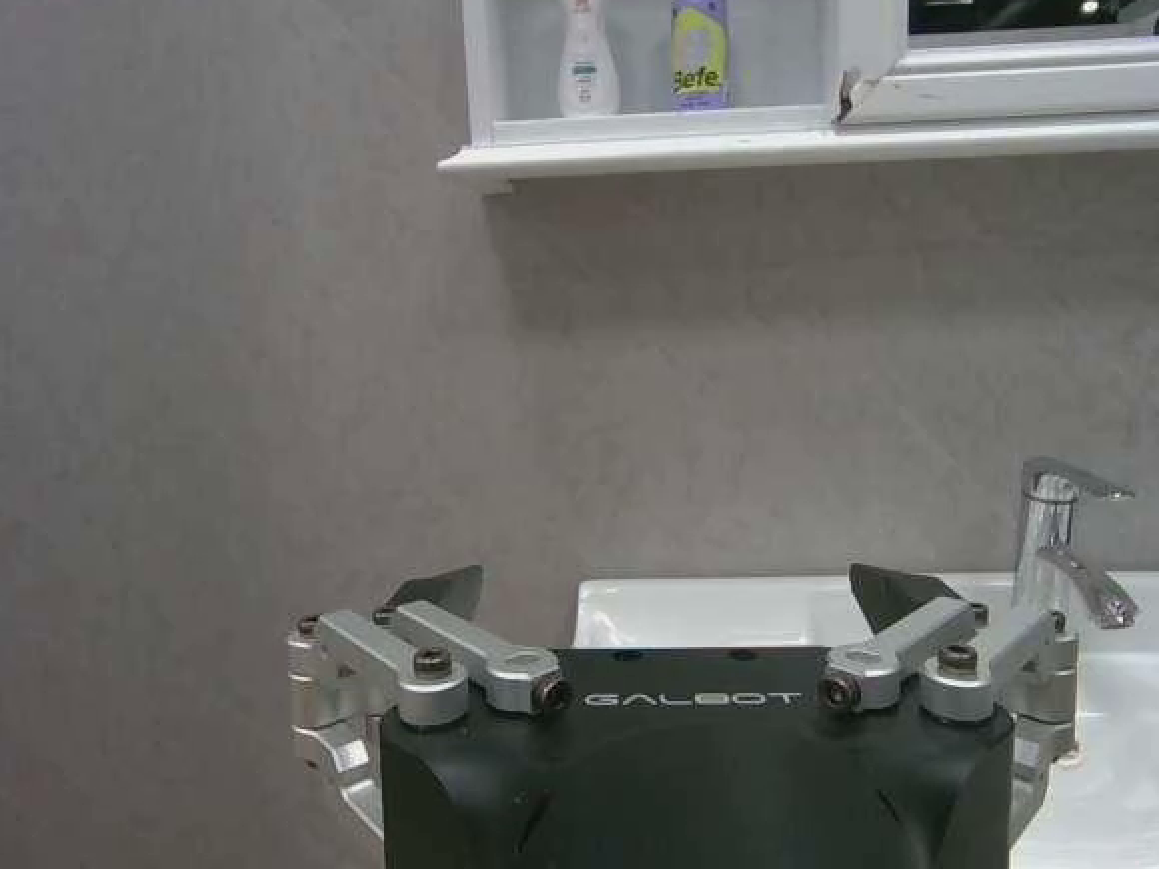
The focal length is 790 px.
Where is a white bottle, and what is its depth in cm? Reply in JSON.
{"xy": [586, 74], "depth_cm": 27.7}
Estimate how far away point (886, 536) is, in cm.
32.4
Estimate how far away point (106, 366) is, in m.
0.34
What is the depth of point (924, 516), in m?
0.32
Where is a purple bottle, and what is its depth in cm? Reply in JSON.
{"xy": [700, 18], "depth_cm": 27.3}
